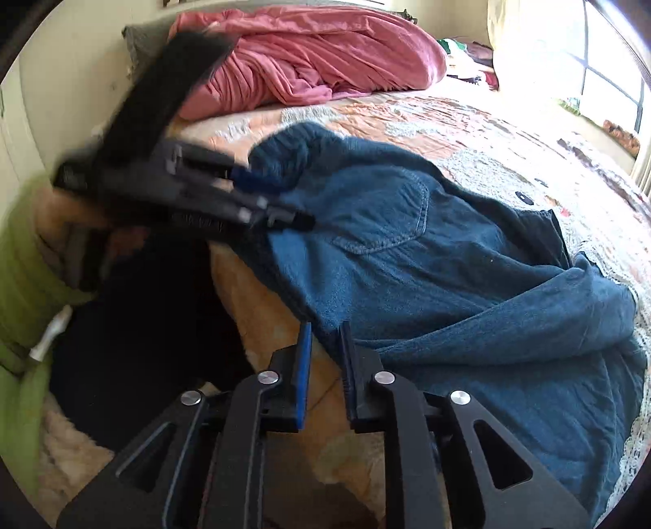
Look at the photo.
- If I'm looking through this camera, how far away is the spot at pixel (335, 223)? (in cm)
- I'd say 17.4 cm.
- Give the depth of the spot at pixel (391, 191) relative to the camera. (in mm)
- Approximately 181 mm.
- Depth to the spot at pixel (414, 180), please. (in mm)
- About 191 mm from the camera.
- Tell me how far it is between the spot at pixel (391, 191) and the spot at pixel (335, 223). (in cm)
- About 5.2 cm apart.
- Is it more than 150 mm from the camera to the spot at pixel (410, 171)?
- yes
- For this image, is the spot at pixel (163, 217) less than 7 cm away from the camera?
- no
